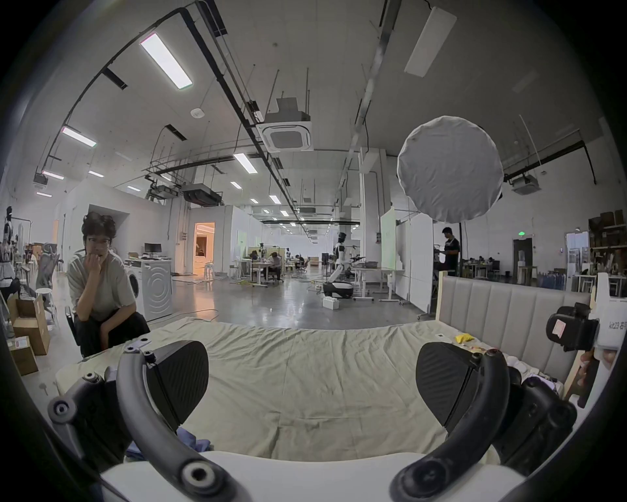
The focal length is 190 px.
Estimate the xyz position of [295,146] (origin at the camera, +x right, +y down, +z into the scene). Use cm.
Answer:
(-39.1, -219.7, 348.5)

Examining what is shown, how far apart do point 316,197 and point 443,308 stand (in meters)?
7.970

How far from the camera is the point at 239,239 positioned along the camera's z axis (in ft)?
23.966

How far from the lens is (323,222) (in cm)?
804.5

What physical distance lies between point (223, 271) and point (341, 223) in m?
5.257

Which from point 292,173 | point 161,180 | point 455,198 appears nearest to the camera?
point 455,198

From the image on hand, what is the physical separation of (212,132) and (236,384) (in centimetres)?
712.6

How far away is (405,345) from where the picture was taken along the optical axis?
870 millimetres

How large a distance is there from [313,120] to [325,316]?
556.7 cm

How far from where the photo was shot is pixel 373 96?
3631mm

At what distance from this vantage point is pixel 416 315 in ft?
8.812

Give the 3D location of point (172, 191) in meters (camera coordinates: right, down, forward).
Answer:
(-5.786, -2.476, 5.912)

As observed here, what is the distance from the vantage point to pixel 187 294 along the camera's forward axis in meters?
3.709

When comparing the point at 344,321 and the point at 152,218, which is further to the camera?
the point at 152,218

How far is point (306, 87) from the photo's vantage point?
3.568 meters

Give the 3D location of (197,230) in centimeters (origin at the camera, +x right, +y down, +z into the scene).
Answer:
(-495.0, -89.0, 687.2)

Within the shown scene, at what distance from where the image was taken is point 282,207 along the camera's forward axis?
27.055 ft

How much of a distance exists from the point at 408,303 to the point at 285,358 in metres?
3.585

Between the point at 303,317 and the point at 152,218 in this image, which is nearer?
the point at 303,317

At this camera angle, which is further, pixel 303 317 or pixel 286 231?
pixel 286 231

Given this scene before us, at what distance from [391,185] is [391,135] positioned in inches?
78.22

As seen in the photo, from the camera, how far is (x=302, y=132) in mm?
3027

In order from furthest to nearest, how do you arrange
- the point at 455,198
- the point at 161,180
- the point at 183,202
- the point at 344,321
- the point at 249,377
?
the point at 183,202 > the point at 161,180 > the point at 344,321 > the point at 455,198 > the point at 249,377
